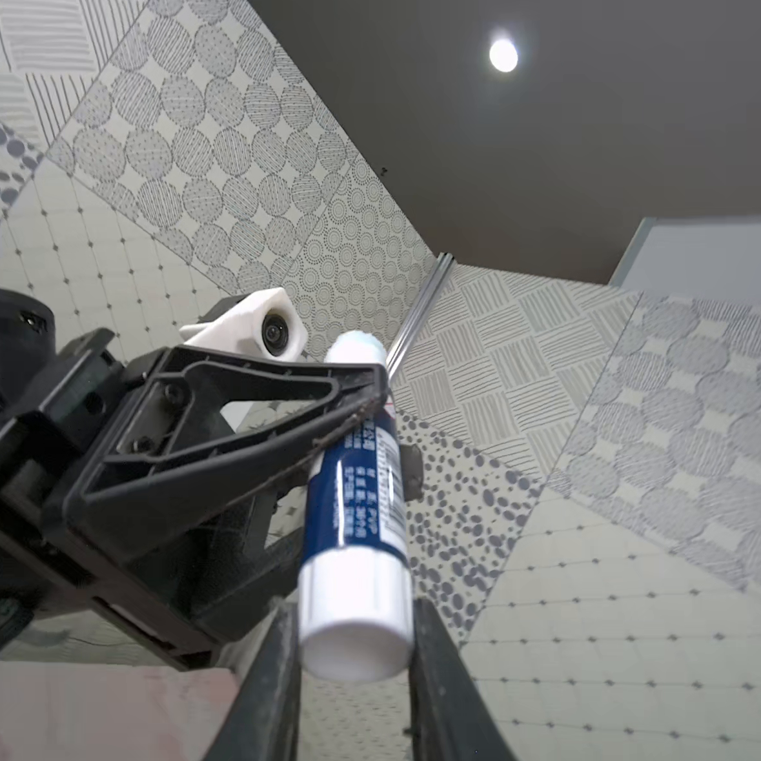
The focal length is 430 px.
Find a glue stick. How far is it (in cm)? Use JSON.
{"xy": [356, 611], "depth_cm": 7.8}
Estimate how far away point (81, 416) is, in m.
0.117
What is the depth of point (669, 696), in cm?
48.3
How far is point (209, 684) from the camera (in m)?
0.802
